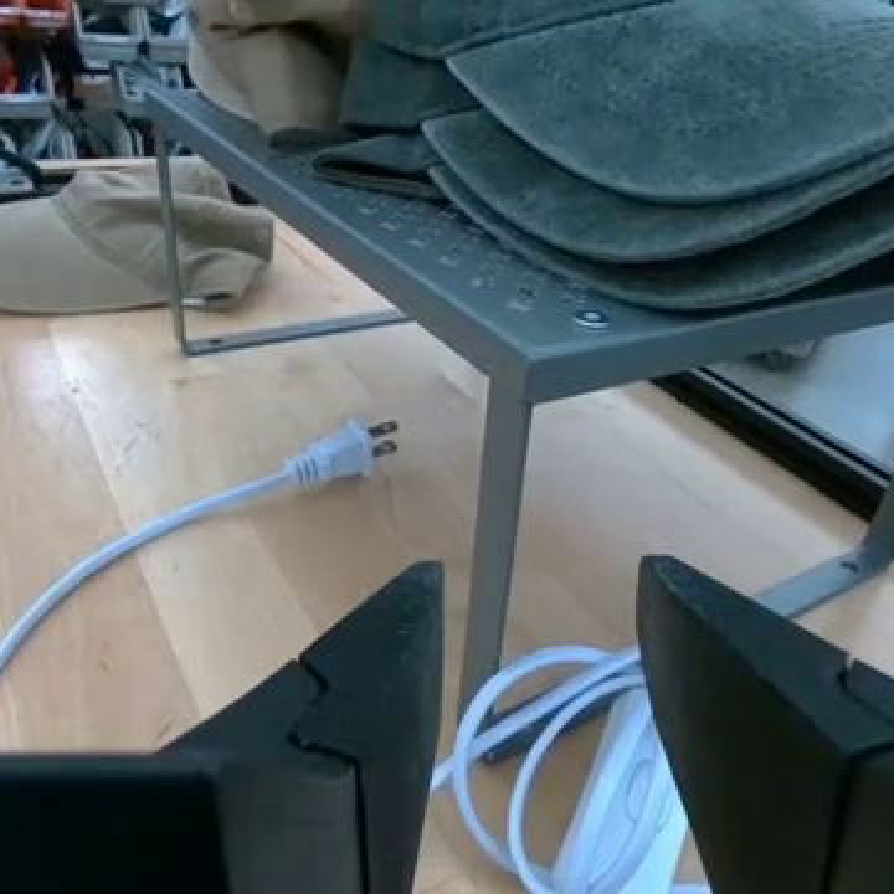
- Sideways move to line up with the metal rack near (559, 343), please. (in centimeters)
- right by 1.1 centimeters
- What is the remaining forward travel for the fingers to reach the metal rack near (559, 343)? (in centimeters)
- 8.1 centimeters
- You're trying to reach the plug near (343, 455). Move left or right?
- left
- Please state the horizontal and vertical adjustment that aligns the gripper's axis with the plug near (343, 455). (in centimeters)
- left by 6.3 centimeters; down by 6.9 centimeters
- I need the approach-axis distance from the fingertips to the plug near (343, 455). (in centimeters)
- 23.7 centimeters
